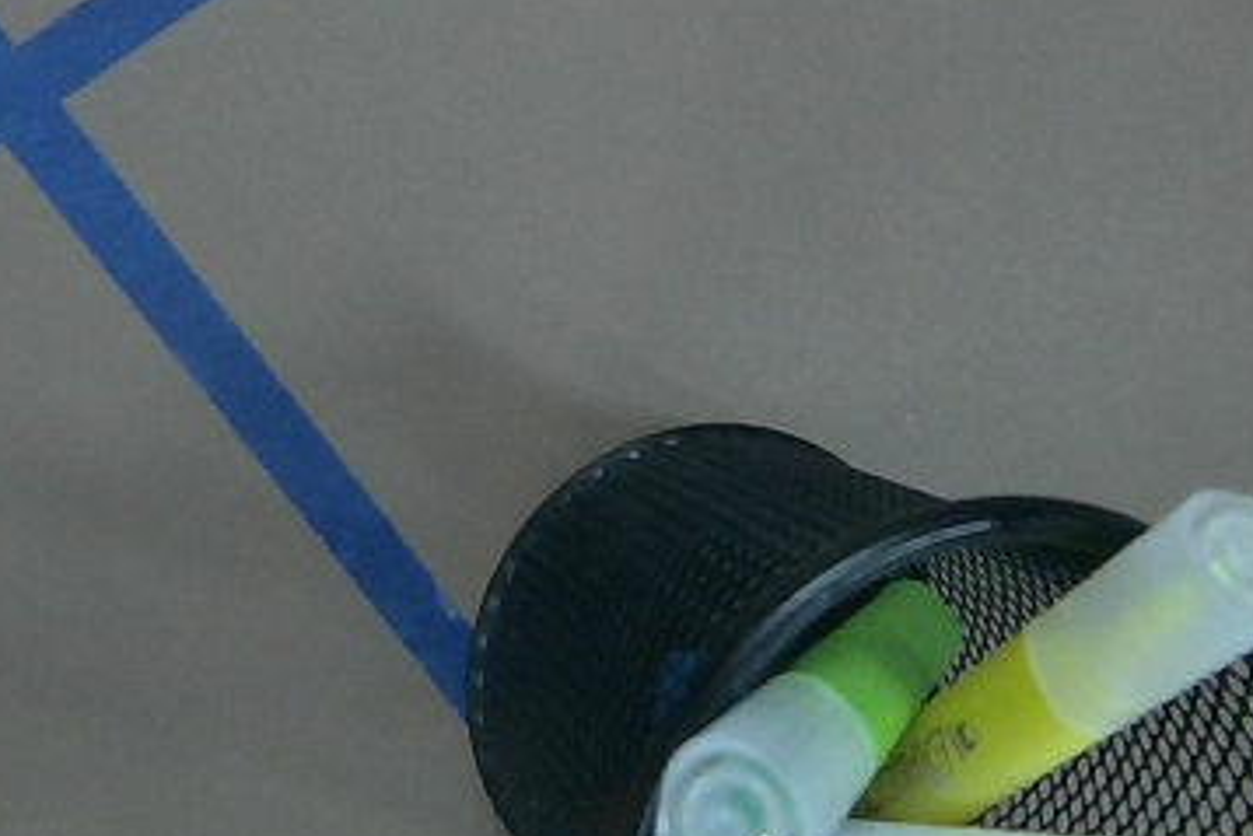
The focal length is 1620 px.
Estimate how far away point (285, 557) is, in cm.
24.9
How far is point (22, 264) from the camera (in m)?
0.237
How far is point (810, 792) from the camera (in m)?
0.153
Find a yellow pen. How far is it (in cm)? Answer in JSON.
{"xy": [1223, 575], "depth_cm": 16.2}
